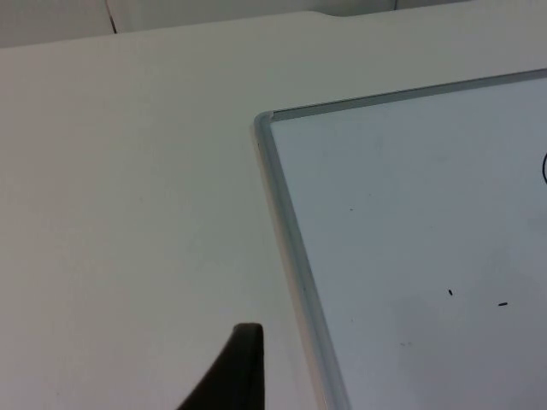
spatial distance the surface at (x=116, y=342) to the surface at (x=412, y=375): 9 in
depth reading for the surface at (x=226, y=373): 4 in
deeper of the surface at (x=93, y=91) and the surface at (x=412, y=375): the surface at (x=93, y=91)
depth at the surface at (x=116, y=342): 16 in
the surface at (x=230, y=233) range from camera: 19 in
